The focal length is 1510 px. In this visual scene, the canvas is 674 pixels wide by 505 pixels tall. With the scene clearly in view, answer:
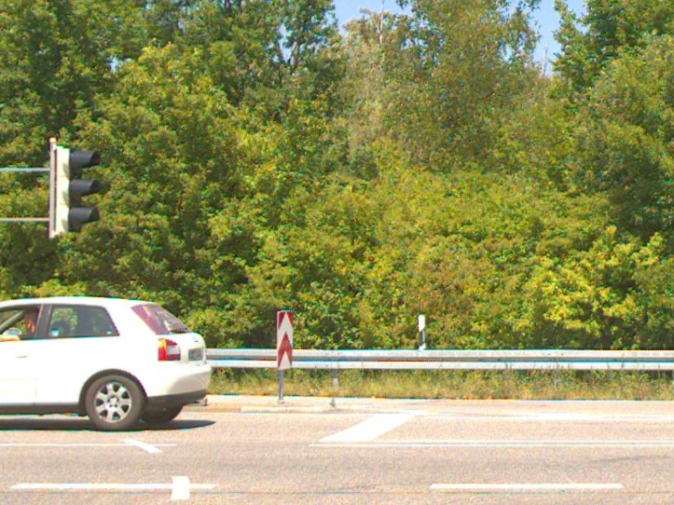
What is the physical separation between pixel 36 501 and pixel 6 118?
21.8m

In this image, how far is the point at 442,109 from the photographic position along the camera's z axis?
38631 millimetres

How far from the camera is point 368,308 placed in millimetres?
27798

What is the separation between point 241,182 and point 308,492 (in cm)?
1998

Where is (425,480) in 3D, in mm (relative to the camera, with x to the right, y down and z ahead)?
(681, 1672, 11648)

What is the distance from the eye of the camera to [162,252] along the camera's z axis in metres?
31.0

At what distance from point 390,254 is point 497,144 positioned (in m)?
8.64

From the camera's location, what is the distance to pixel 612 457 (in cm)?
1300

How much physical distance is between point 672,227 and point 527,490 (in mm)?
16433

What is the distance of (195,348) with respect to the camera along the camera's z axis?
16.8m

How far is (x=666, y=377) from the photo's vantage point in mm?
24532

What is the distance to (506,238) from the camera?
94.0 feet

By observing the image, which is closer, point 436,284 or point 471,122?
point 436,284

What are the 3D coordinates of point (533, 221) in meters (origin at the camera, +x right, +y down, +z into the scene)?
(3.79, -0.57, 29.09)

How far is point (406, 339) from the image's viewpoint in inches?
1110

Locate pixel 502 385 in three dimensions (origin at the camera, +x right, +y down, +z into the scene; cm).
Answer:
(282, 218, 2582)

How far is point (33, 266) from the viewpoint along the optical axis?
31.1m

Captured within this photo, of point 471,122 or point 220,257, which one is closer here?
point 220,257

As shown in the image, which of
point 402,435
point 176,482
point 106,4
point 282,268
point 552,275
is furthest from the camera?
point 106,4

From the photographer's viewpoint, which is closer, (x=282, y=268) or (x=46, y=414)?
(x=46, y=414)

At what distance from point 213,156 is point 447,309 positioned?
685 centimetres

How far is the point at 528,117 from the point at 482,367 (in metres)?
13.1

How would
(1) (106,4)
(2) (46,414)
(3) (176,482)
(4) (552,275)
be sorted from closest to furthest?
(3) (176,482) < (2) (46,414) < (4) (552,275) < (1) (106,4)
